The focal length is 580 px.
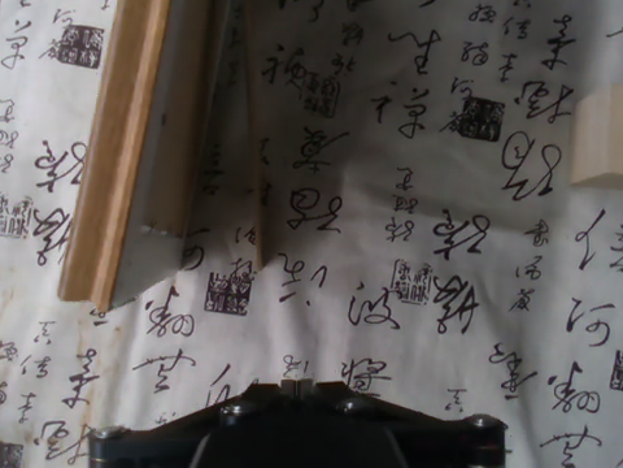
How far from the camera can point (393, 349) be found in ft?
1.411

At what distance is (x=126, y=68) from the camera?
0.176 meters

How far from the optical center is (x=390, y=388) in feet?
1.401

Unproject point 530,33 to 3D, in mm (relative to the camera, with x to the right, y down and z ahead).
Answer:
(165, -151, 443)

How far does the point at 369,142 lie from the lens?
1.434ft

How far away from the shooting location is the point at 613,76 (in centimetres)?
44.3

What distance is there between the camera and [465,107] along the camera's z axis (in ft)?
1.444

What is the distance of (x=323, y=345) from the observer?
1.405 feet

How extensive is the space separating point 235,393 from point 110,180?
0.906ft

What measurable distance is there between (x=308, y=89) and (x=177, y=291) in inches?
7.05

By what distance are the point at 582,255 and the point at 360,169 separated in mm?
175

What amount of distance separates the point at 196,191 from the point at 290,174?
0.229 ft

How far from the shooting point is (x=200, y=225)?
0.430 m

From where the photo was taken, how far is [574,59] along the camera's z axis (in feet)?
1.454

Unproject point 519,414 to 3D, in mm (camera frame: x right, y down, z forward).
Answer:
(150, 130, 427)

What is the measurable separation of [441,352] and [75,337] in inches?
10.44

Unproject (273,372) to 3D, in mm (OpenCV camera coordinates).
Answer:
(-28, 101, 428)

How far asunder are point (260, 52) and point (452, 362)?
26.8 cm
